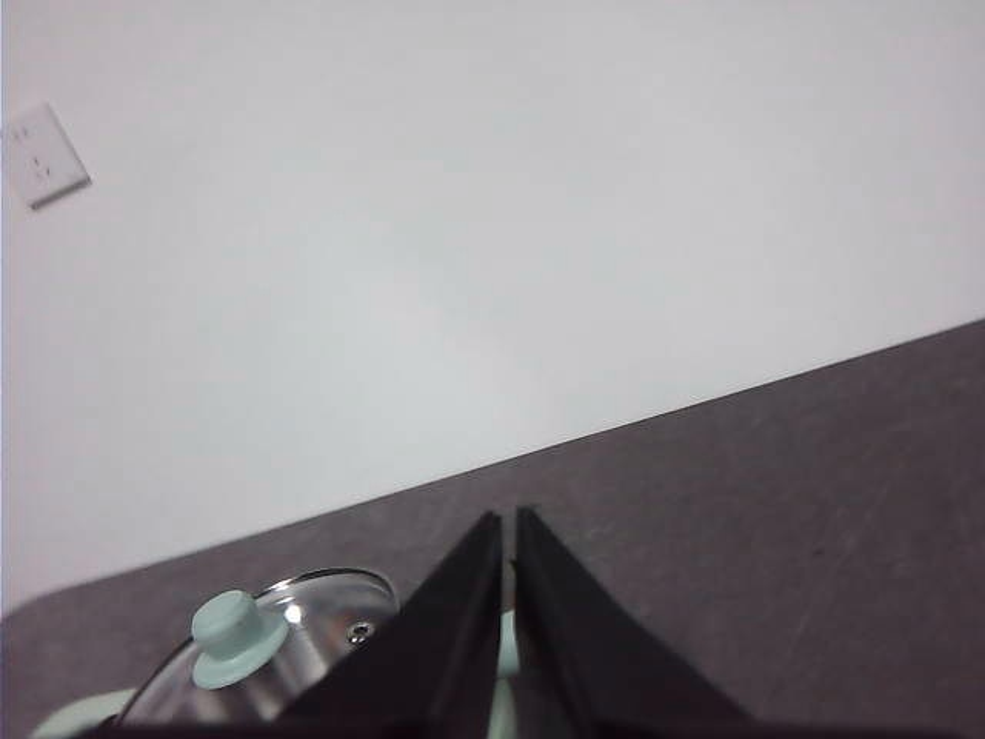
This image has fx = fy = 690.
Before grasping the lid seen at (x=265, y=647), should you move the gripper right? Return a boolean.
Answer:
false
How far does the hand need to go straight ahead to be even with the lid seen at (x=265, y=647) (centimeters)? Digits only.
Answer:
16
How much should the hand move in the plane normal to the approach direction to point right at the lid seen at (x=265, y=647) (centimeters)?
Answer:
left by 12, down by 18
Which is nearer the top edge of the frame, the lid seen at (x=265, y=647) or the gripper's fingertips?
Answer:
the gripper's fingertips
